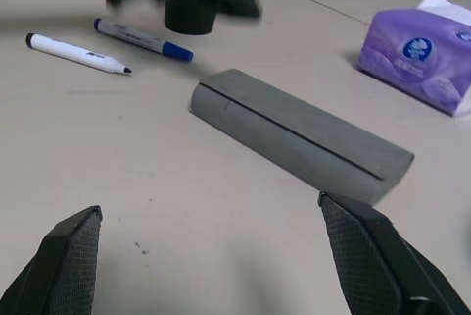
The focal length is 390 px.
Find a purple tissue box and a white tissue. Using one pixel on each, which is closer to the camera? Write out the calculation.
Purple tissue box: at (444, 61), depth ≈ 35.8 cm
White tissue: at (435, 3), depth ≈ 41.5 cm
Depths: 35.8 < 41.5
Closer: purple tissue box
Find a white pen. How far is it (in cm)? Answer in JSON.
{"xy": [71, 52], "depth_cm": 36.9}
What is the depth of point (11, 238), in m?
0.198
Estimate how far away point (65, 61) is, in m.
0.374
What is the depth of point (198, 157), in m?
0.273
